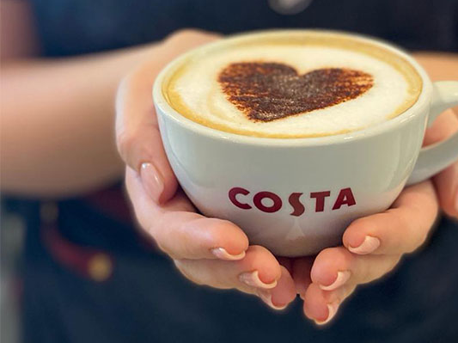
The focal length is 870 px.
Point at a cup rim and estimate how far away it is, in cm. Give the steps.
Pixel: (294, 143)
Opposite edges: (155, 99), (430, 94)
Apparent size = √((430 - 155)² + (99 - 94)²) = 275 px
True size ≈ 10.7 cm
Depth = focal length × true size / apparent size = 870 × 10.7 / 275 = 33.9 cm
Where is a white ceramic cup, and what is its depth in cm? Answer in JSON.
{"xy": [313, 167], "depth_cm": 32.8}
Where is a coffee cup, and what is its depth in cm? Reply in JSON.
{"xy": [305, 131], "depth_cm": 33.8}
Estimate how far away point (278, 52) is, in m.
0.41
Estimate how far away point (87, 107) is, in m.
0.49
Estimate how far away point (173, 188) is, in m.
0.37
